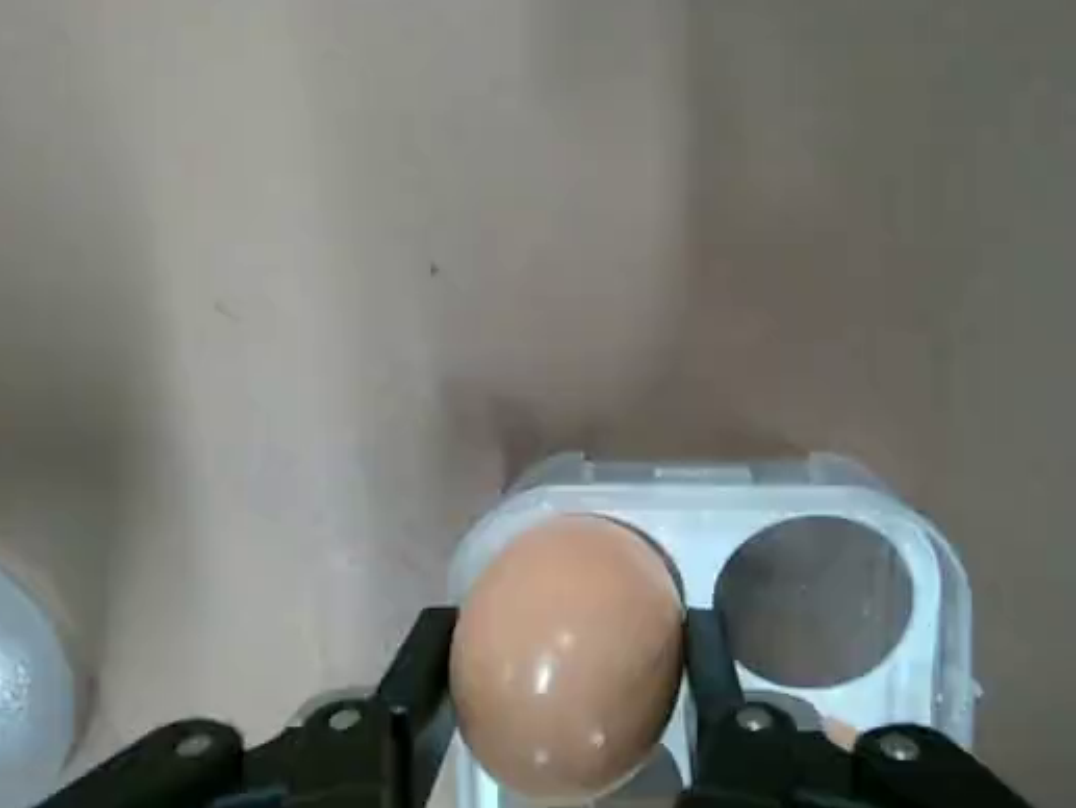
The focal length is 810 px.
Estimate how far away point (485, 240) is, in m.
0.184
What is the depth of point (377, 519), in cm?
19.8
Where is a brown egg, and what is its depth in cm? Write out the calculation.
Location: (567, 659)
Endpoints: (567, 515), (567, 806)
Size in pixels = 806 - 515 = 291 px
Physical size ≈ 4.8 cm
Depth = focal length * physical size / size in pixels = 810 * 4.8 / 291 = 13.4 cm
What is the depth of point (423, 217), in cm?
18.3
